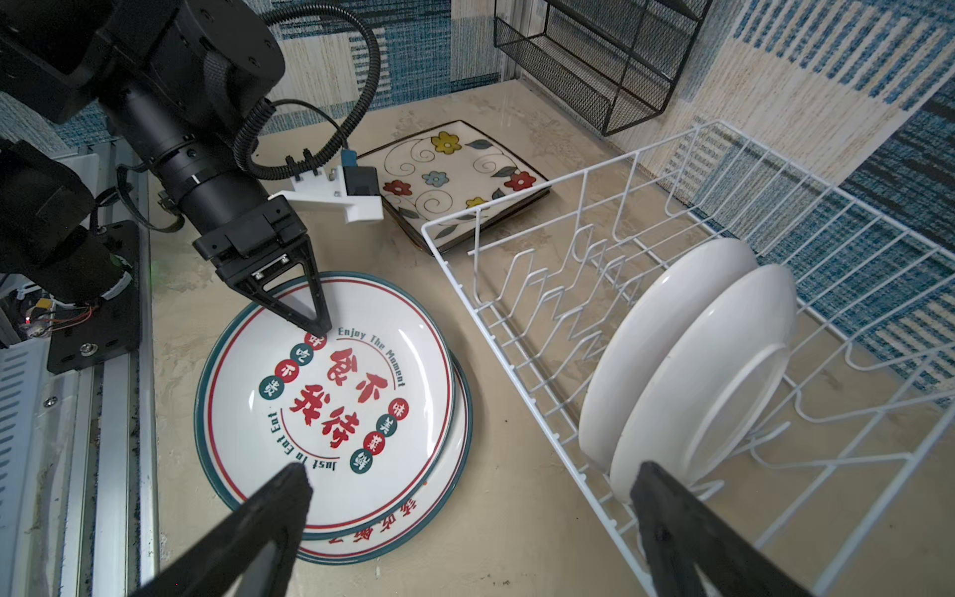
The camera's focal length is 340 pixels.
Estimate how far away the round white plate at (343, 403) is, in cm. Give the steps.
Real size ≈ 21.4 cm
Edges: (211, 353), (440, 449)
Size in the image = sqrt((440 - 211)^2 + (449 - 353)^2) = 248 px
Depth = focal length * real size / size in the image = 340 * 21.4 / 248 = 29.3 cm
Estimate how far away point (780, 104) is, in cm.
42.4
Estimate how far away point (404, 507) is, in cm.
26.9
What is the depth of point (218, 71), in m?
0.198
